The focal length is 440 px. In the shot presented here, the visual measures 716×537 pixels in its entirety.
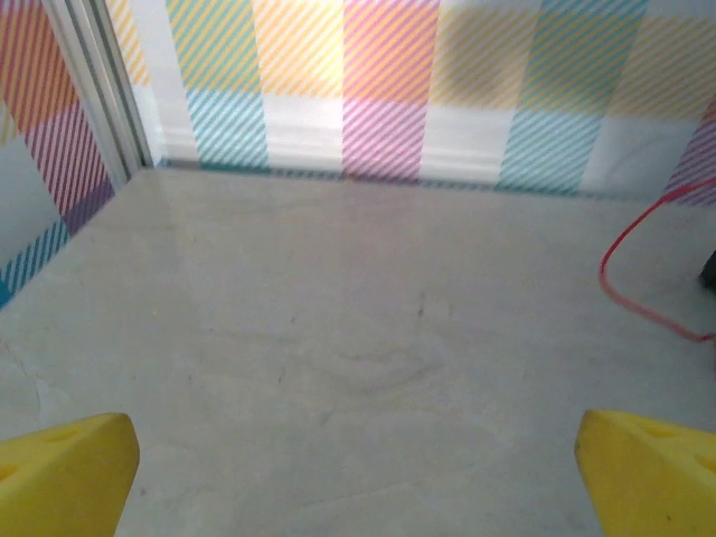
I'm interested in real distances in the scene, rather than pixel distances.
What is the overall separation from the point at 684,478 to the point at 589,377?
25.0cm

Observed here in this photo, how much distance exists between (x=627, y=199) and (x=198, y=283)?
455 mm

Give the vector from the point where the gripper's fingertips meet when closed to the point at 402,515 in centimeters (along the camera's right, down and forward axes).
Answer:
(2.5, 9.0, 12.9)

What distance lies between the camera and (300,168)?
51.5cm

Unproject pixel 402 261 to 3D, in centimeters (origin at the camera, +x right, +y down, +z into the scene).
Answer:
(4.3, -0.7, 37.7)

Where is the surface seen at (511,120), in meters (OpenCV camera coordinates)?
(0.164, -0.153, 0.446)

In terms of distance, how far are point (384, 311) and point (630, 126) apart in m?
0.324

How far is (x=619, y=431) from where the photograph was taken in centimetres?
8.0

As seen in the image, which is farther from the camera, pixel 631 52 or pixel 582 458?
pixel 631 52

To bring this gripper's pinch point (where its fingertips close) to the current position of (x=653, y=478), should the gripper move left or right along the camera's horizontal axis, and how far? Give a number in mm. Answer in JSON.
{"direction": "right", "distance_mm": 49}

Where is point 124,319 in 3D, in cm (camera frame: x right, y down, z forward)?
(-16.7, 3.6, 32.1)

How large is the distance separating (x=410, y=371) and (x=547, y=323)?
0.377 feet

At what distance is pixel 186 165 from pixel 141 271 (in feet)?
0.715

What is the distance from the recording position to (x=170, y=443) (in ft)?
0.816

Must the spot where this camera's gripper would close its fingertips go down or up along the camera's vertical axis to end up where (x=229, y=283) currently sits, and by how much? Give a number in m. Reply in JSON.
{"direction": "up", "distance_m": 0.024}

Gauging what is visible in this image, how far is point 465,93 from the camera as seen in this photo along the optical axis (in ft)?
1.434

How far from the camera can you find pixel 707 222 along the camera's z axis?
42.9 cm

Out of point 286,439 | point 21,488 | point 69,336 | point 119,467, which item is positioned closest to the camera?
point 21,488

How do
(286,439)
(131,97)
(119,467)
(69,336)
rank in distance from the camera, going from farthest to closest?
(131,97), (69,336), (286,439), (119,467)

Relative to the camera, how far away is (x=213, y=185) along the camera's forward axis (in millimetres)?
470

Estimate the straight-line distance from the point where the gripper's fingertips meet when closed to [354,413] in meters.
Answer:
0.180

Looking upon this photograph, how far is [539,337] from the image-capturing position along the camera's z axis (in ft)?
1.028

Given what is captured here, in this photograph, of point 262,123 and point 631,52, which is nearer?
point 631,52

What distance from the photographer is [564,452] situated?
0.248 metres

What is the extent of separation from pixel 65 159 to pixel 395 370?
39.8 cm

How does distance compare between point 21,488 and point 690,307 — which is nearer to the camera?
point 21,488

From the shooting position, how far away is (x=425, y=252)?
387 mm
